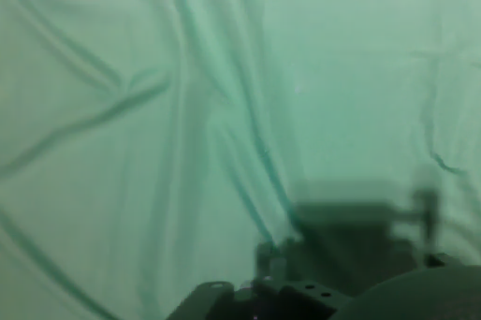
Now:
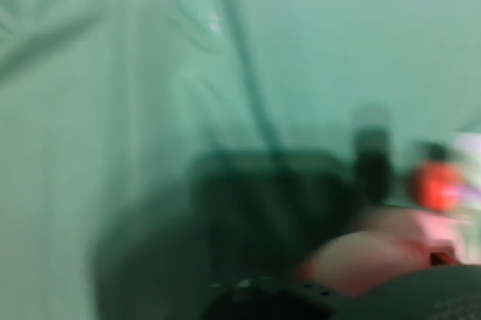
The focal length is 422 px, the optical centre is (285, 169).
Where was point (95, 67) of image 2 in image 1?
[160, 113]
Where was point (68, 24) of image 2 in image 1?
[147, 87]
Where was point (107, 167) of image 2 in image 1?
[161, 175]
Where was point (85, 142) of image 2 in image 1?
[150, 159]
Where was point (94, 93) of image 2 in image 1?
[158, 129]
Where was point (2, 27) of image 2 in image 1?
[110, 88]
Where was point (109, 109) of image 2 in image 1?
[166, 139]
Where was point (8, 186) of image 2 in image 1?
[103, 183]
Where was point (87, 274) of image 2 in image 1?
[143, 244]
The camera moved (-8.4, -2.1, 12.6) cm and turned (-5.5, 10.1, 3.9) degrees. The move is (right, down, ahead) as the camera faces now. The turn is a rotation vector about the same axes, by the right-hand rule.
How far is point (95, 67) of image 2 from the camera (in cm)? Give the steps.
Match in image 1: (160, 113)
Lens distortion: small
With the camera's turn undone = (160, 113) rotated by (5.5, -10.1, -3.9) degrees = (65, 77)
Shift in x = 65 - 95 = -30 px
Pixels from centre = 65 - 285 = -220 px
Depth = (focal length * move right - pixels from centre * move ahead) / shift = (422 * (-8.4) - (-220) * 12.6) / (-30) = (-3544.8 - (-2772)) / (-30) = -772.8 / (-30) = 25.8 cm
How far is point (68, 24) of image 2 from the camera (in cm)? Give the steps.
Match in image 1: (147, 87)
Lens distortion: small
With the camera's turn undone = (147, 87) rotated by (5.5, -10.1, -3.9) degrees = (47, 49)
Shift in y = 49 - 24 = 25 px
Pixels from centre = 49 - 169 = -120 px
Depth = (focal length * move down - pixels from centre * move ahead) / shift = (422 * (-2.1) - (-120) * 12.6) / 25 = (-886.2 - (-1512)) / 25 = 625.8 / 25 = 25.0 cm
